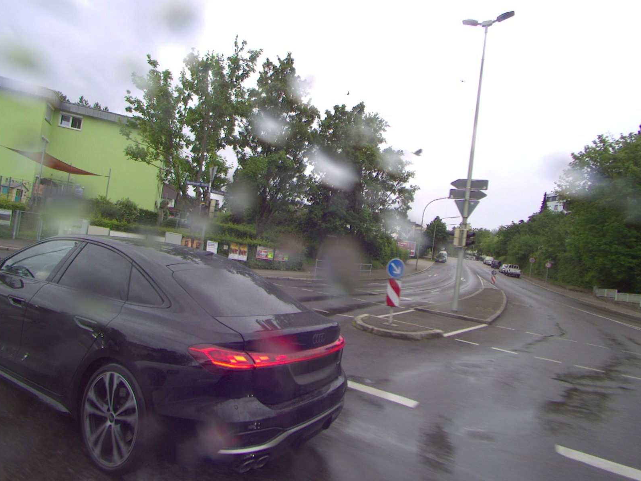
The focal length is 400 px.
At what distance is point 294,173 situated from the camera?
1125 inches

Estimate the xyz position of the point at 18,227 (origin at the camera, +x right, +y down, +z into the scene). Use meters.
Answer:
(-14.08, -0.59, 17.85)

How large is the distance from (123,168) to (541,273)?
58.2m

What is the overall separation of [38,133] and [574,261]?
5641cm

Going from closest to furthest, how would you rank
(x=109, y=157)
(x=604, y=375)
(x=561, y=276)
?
1. (x=604, y=375)
2. (x=109, y=157)
3. (x=561, y=276)

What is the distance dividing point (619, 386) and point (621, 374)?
1.20 m

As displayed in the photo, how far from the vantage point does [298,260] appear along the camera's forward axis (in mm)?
26235

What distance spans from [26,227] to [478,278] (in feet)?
147

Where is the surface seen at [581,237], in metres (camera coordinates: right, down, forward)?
(28.44, -0.31, 44.53)

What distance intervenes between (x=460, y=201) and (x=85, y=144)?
113 feet

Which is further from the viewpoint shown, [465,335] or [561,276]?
[561,276]

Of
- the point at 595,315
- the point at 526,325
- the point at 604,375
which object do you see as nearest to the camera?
the point at 604,375

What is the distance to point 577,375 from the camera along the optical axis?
7.38 metres

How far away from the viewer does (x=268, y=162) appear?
23579 millimetres

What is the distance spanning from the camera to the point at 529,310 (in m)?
20.3

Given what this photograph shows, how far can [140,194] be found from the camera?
37081mm

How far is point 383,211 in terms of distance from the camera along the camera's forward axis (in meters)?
41.8

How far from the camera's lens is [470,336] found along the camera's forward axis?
1004cm

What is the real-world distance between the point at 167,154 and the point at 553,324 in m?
20.6

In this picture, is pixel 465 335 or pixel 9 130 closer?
pixel 465 335

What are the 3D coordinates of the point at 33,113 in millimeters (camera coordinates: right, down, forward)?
(-23538, -10037, 31725)

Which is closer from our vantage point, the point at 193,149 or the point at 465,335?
the point at 465,335

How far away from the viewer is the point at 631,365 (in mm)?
9090
